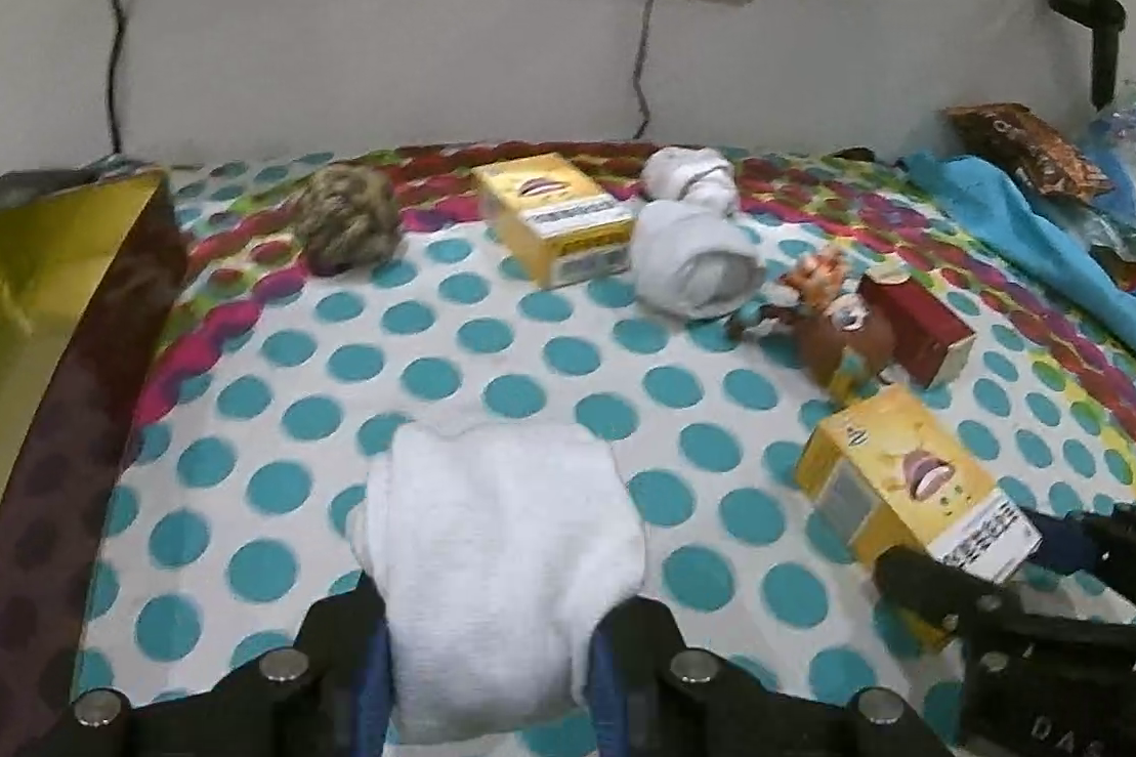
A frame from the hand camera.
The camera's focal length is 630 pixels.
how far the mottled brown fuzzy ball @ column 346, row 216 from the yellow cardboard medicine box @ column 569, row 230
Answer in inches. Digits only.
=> 4.1
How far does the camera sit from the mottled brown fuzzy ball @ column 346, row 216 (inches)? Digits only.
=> 11.3
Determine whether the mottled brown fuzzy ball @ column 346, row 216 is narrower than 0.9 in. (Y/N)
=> N
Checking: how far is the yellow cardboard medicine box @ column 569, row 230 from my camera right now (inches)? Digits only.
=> 11.1
